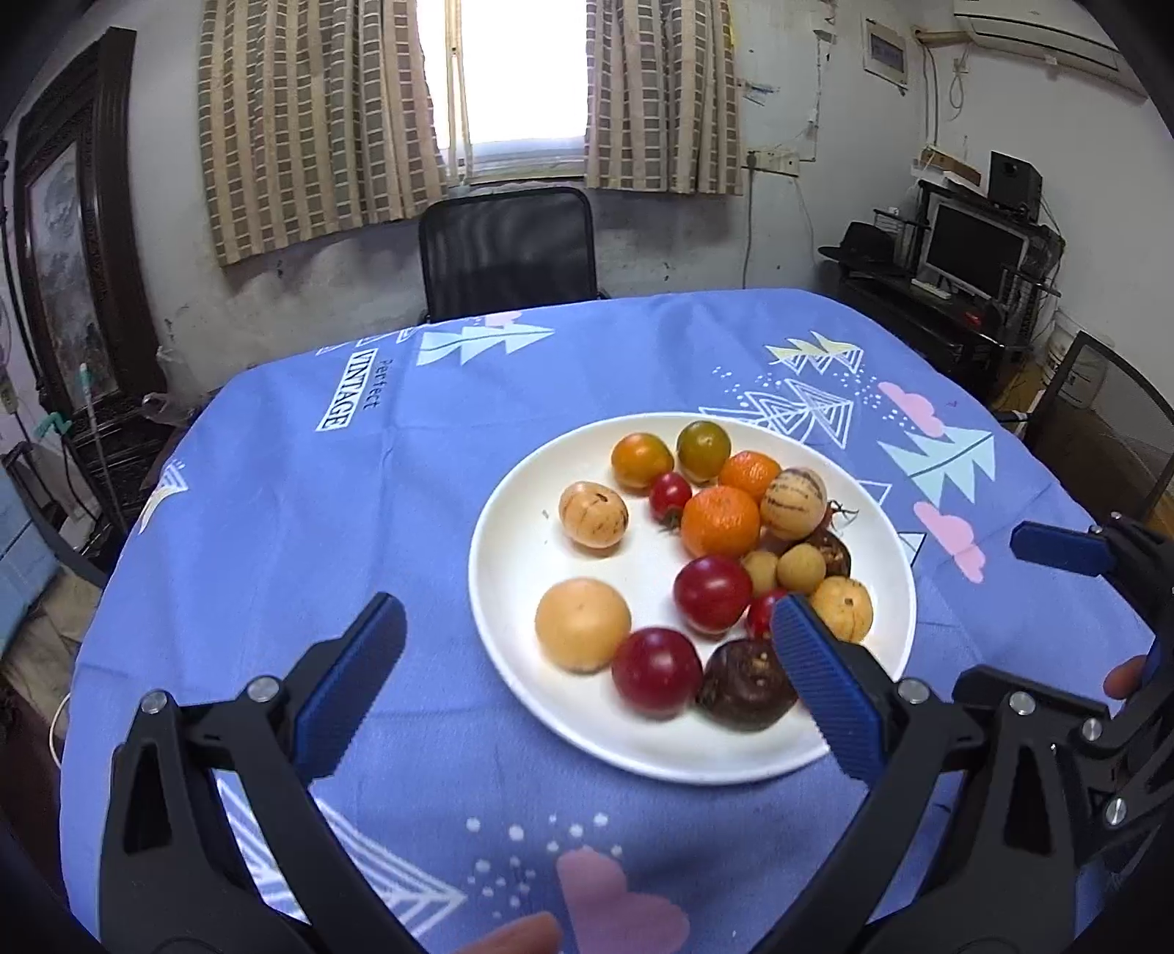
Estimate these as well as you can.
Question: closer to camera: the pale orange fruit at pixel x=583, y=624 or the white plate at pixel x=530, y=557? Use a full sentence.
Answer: Of the two, the pale orange fruit at pixel x=583, y=624 and the white plate at pixel x=530, y=557, the one nearest the camera is the pale orange fruit.

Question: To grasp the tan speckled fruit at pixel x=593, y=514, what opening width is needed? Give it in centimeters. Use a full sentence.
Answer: The tan speckled fruit at pixel x=593, y=514 has a width of 4.0 centimeters.

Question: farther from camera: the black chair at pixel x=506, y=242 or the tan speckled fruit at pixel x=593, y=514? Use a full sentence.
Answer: In this photo, of the black chair at pixel x=506, y=242 and the tan speckled fruit at pixel x=593, y=514, the more distant one is the black chair.

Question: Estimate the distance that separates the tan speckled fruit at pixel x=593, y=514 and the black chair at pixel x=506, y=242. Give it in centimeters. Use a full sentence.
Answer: Taking depth into account, the tan speckled fruit at pixel x=593, y=514 and the black chair at pixel x=506, y=242 are 94.7 centimeters apart.

